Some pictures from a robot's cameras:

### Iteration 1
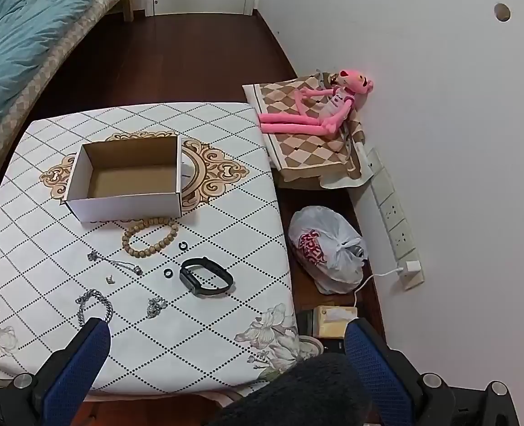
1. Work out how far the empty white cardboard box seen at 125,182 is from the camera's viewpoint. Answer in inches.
18 in

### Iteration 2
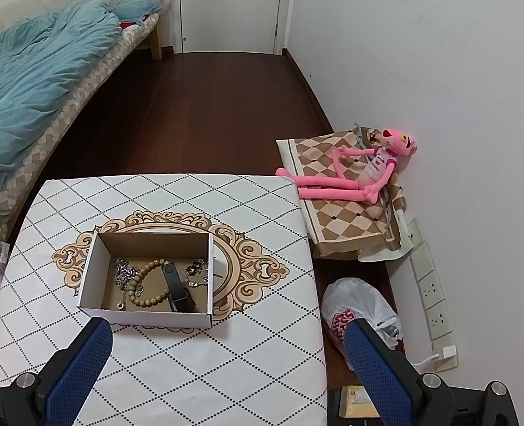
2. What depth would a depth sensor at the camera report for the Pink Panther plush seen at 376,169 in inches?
32 in
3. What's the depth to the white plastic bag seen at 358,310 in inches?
28 in
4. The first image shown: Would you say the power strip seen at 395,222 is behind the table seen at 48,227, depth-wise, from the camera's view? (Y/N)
Y
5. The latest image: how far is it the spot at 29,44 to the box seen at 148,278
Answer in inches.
72 in
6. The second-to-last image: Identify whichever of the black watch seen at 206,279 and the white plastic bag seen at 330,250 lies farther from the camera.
the white plastic bag
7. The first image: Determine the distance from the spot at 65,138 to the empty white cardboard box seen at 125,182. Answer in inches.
9 in
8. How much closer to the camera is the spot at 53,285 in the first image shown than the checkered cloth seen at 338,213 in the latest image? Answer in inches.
20 in
